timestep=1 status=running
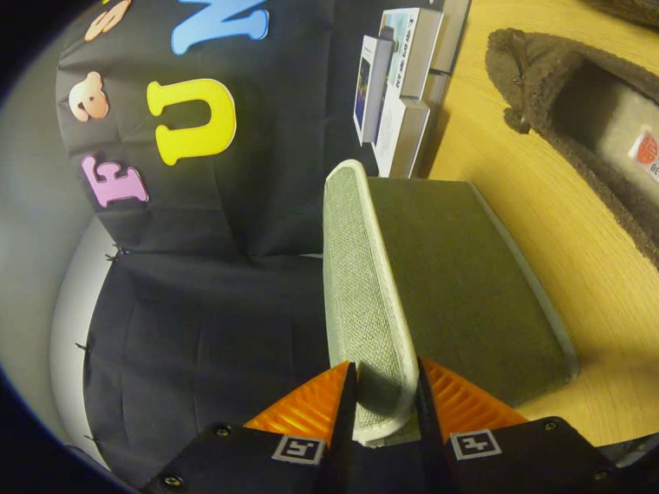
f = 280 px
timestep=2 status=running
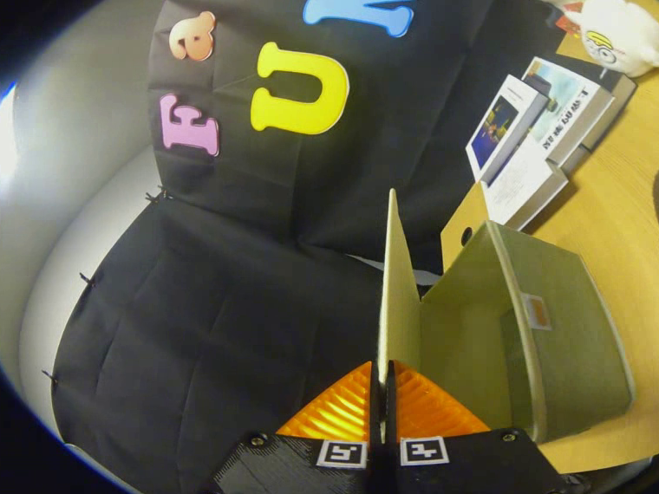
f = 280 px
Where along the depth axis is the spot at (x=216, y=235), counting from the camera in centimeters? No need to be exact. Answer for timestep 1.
111 cm
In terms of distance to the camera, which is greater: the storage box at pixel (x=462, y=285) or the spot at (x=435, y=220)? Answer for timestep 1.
the spot at (x=435, y=220)
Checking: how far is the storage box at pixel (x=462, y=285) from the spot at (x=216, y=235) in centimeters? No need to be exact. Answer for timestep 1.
109 cm
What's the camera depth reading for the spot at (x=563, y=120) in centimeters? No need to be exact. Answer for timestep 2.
26 cm
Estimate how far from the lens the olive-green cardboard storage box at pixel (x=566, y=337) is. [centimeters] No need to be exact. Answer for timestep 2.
16 cm
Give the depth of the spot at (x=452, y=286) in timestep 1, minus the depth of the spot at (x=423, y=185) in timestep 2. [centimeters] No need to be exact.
-65 cm
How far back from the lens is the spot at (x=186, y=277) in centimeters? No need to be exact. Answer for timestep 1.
102 cm
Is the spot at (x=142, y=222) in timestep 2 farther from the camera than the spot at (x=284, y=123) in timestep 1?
yep
